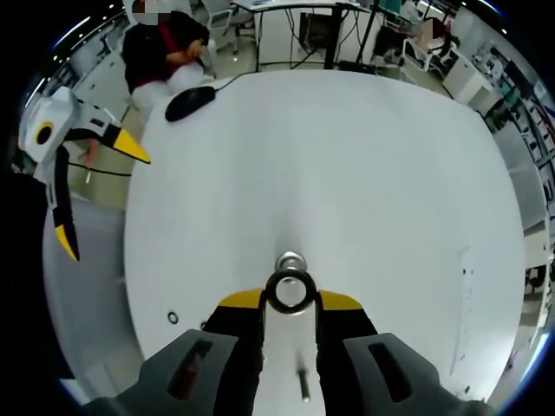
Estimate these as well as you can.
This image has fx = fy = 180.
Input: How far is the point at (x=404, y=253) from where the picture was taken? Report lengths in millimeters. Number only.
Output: 213
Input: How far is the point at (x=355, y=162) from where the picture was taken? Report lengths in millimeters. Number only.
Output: 250
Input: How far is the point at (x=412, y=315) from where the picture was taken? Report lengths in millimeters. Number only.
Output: 187
